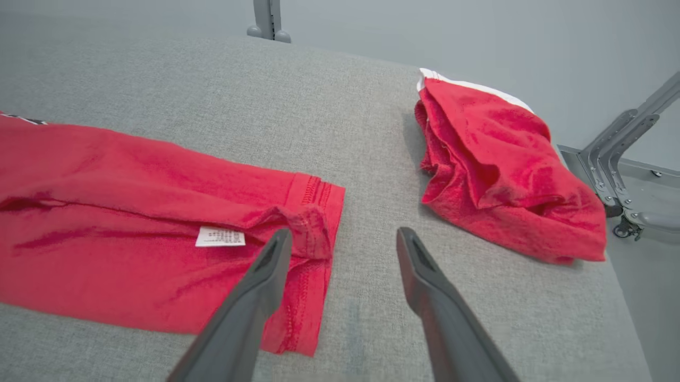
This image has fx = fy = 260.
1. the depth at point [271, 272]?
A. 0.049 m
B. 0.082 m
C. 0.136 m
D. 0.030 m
B
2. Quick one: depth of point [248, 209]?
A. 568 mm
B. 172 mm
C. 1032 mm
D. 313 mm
B
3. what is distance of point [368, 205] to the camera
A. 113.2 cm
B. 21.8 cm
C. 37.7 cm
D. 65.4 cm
B
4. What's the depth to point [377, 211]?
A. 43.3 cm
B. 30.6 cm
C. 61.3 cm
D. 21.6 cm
D
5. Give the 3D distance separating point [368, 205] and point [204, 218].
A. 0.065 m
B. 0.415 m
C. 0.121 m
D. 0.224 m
C
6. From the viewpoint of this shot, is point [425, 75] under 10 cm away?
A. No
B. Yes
A
